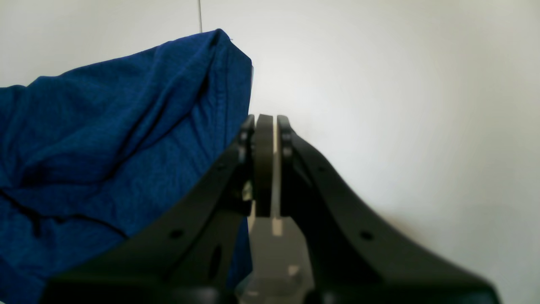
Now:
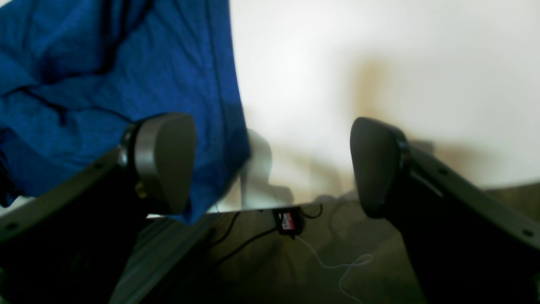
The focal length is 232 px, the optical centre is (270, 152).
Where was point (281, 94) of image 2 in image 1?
hidden
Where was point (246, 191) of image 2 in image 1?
out of view
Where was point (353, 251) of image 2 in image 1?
out of view
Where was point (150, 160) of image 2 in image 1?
moved
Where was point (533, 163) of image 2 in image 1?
out of view
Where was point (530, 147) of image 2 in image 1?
out of view
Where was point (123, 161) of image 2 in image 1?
on the gripper
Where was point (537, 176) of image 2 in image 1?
out of view
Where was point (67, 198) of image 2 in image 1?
on the gripper
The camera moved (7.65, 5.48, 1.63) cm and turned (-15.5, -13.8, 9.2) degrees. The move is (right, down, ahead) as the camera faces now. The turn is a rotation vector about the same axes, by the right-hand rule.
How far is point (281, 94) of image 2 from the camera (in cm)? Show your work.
Same point in image 1: hidden, so can't triangulate
Depth by eye ~ 14.8 cm
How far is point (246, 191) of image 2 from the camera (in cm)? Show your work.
Same point in image 1: out of view, so can't triangulate
Depth by eye ~ 17.9 cm
